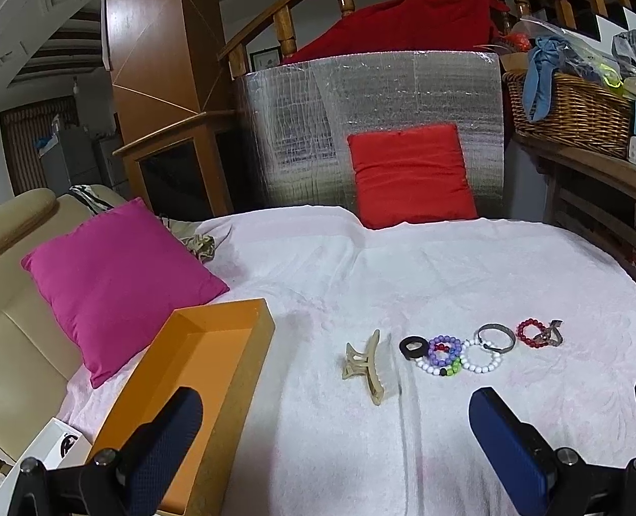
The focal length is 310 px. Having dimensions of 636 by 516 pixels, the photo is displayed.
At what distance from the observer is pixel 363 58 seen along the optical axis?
985 millimetres

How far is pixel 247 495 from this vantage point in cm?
27.8

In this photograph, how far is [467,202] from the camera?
97.8cm

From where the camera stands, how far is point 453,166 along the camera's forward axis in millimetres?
1001

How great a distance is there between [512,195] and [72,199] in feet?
5.625

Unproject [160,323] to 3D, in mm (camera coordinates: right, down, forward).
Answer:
(-339, 130, 599)

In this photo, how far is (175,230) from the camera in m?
1.001

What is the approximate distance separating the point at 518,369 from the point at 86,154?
514.7cm

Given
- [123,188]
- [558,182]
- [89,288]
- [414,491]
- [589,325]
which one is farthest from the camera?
[123,188]

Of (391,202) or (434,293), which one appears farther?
(391,202)

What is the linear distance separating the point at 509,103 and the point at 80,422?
1.552 m

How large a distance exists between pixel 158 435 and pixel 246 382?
354 millimetres

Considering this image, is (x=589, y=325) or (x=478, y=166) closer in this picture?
(x=589, y=325)

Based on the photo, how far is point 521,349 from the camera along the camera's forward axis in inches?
15.01

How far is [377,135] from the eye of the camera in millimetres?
1098

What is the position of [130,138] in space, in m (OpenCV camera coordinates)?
(-0.739, -0.499, 1.020)

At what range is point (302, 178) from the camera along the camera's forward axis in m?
1.274

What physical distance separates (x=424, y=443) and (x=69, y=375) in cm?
69.4

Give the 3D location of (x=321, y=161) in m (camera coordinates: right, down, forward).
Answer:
(0.012, -0.391, 1.228)

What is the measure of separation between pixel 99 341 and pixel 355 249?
2.053 feet

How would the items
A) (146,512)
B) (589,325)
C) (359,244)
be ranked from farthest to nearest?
(359,244) > (589,325) > (146,512)

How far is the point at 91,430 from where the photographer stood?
0.391 metres
